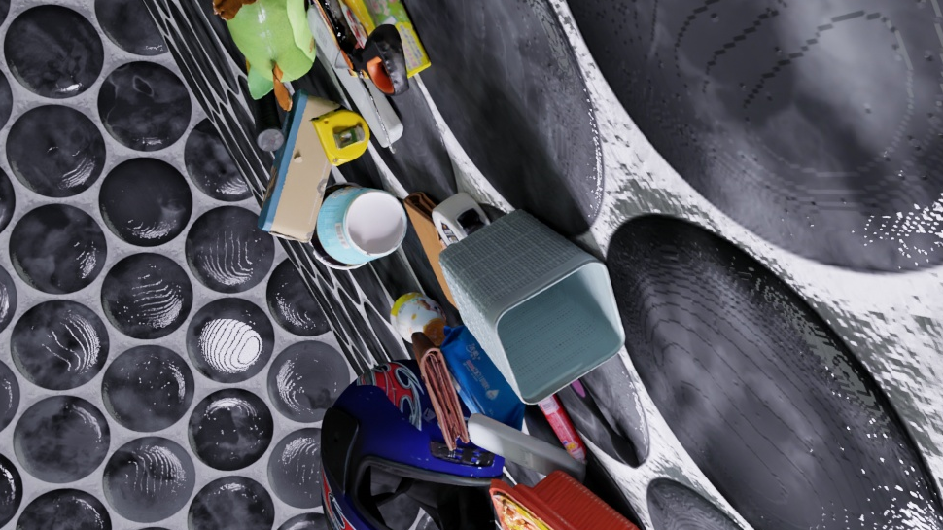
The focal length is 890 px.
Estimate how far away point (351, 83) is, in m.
0.858
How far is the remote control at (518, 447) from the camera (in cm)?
96.3
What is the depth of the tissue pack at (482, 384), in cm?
104.4
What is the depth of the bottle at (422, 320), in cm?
114.4
